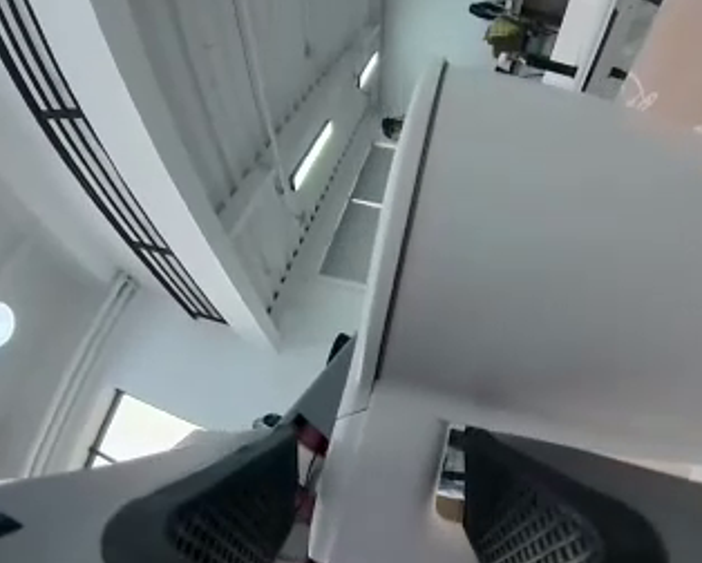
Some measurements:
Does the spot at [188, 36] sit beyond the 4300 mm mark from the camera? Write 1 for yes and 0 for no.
0

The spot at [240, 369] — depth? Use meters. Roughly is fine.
4.12 m

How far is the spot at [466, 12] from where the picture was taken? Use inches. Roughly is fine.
169 in

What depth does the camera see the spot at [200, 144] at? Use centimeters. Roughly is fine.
237 cm

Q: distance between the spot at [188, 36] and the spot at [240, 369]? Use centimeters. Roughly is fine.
358 cm

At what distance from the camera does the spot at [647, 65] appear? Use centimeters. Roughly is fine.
28 cm

